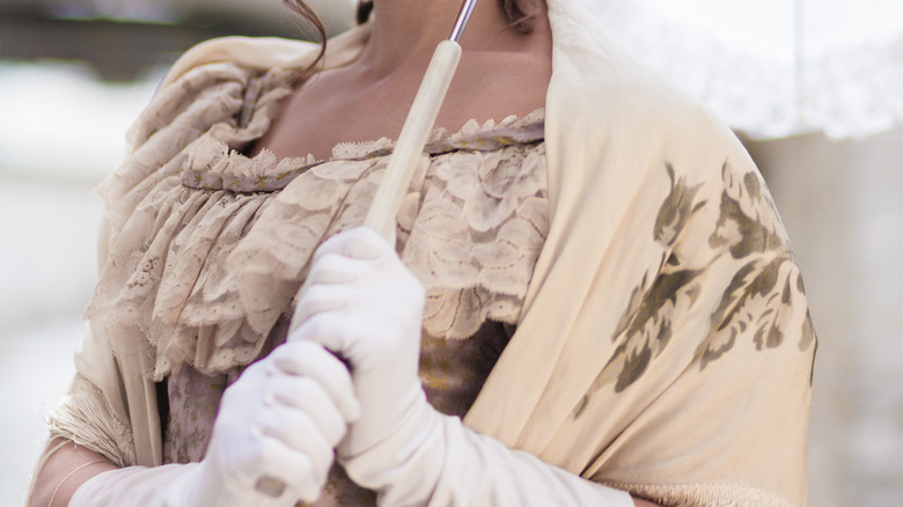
Checking: how far is the parasol shaft at (x=412, y=140) from my camera right now in mm? Answer: 658 millimetres
Camera distance of the lace ruffle at (x=280, y=213) in mm? Answer: 757 millimetres
